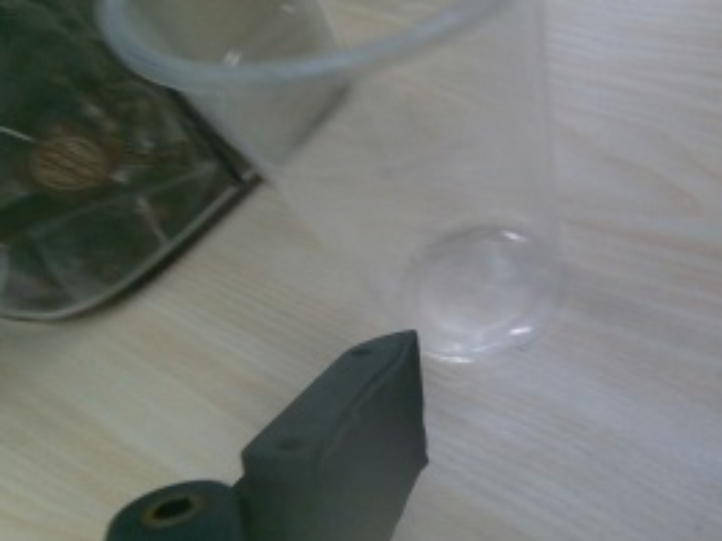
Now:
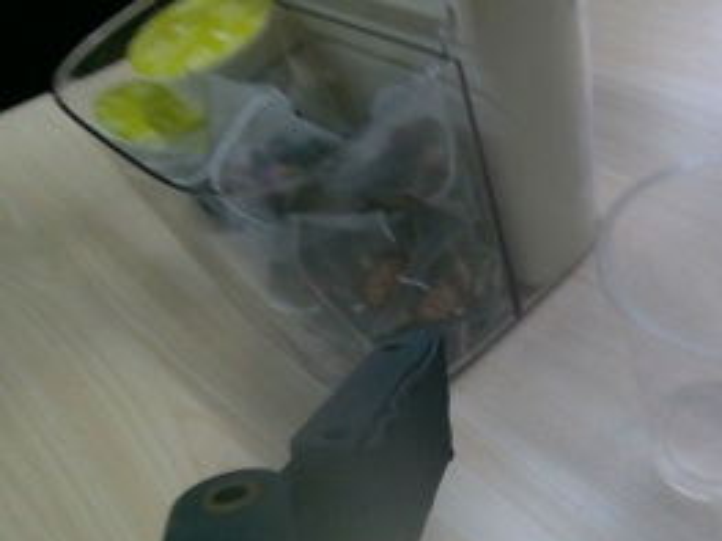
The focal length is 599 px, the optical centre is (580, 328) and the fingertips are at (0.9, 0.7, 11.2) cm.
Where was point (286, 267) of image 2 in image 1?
out of view
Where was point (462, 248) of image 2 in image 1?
[86, 83]
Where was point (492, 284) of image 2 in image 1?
[169, 138]
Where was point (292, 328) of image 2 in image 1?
out of view
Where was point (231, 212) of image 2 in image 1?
out of view
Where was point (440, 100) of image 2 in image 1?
out of view
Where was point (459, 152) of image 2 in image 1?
out of view
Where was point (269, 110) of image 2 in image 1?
out of view
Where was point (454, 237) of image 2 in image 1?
[59, 64]
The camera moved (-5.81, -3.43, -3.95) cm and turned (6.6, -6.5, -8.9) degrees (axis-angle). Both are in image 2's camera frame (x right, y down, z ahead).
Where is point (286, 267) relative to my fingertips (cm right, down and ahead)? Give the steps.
Match in image 1: out of view, so can't triangulate
Depth: about 17.5 cm
Right of the camera = (x - centre x) * depth / focal length = (286 - 580) * 17.5 / 599 = -8.6 cm
Down from the camera = (y - centre y) * depth / focal length = (267 - 328) * 17.5 / 599 = -1.8 cm
From the fingertips = (right, down, depth) - fingertips = (-8.6, -1.8, 17.5) - (0.9, 0.7, 11.2) = (-9.5, -2.5, 6.3) cm
Would closing now pinch that exact spot? no
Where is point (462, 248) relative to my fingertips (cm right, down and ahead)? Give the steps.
Match in image 1: (86, 83)
Lens distortion: small
With the camera's turn undone = (86, 83) rotated by (-6.6, 6.5, 8.9) degrees = (241, 116)
Disparity in x = 241 - 462 = -221 px
Pixels from centre = 241 - 580 = -339 px
Depth = (focal length * move right - pixels from centre * move ahead) / disparity = (599 * (-5.81) - (-339) * (-3.95)) / (-221) = (-3480.19 - 1339.05) / (-221) = -4819.24 / (-221) = 21.8 cm
Right of the camera = (x - centre x) * depth / focal length = (462 - 580) * 21.8 / 599 = -4.3 cm
Down from the camera = (y - centre y) * depth / focal length = (248 - 328) * 21.8 / 599 = -2.9 cm
From the fingertips = (right, down, depth) - fingertips = (-4.3, -2.9, 21.8) - (0.9, 0.7, 11.2) = (-5.2, -3.6, 10.6) cm
Would closing now pinch that exact spot? no
